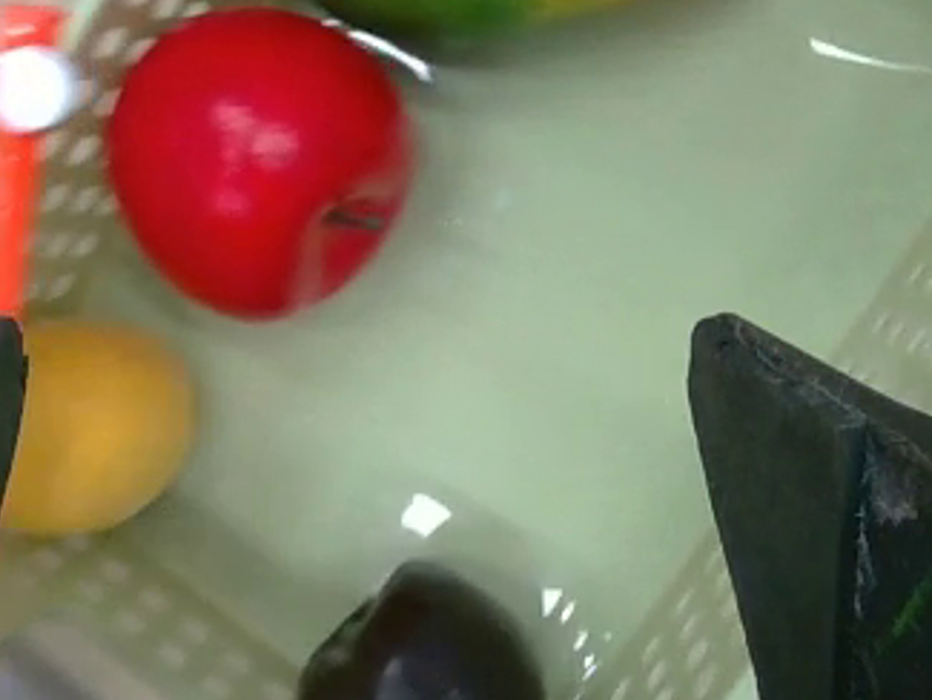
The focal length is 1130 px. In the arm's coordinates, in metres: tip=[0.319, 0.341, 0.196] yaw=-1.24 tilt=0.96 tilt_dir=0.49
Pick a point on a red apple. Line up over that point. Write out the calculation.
Red apple: pixel (259, 133)
Spot straight below the gripper: (502, 307)
Gap right in the picture ≈ -0.047 m
Gap up in the picture ≈ 0.042 m
Picture right, in the arm's axes = (cos(yaw), sin(yaw)) = (cos(-1.24), sin(-1.24)) = (0.325, -0.946)
Picture up, in the arm's axes = (-sin(yaw), cos(yaw)) = (0.946, 0.325)
Move = gap right × picture right + gap up × picture up = -0.047 × (0.325, -0.946) + 0.042 × (0.946, 0.325) = (0.024, 0.058) m
New position = tip + move = (0.319, 0.341) + (0.024, 0.058) = (0.343, 0.399) m
Distance to move = √(0.024² + 0.058²) = 0.063 m
Lined up already (within 0.02 m)? 0.063 ≥ 0.02, so no
